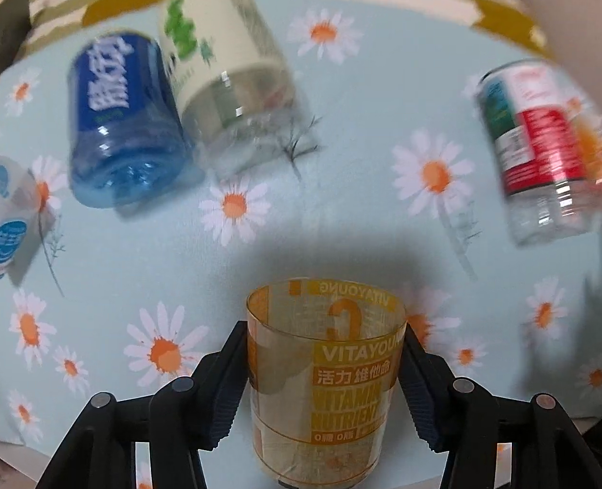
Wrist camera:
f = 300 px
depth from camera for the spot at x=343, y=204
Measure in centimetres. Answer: 17.0 centimetres
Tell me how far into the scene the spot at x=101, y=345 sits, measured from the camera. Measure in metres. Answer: 0.155 metres
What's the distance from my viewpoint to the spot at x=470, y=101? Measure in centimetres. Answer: 18.1 centimetres
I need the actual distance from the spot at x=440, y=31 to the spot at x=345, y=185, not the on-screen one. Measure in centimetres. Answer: 17.5 centimetres
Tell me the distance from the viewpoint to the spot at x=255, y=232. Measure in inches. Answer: 6.5 inches
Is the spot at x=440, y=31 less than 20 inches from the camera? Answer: yes
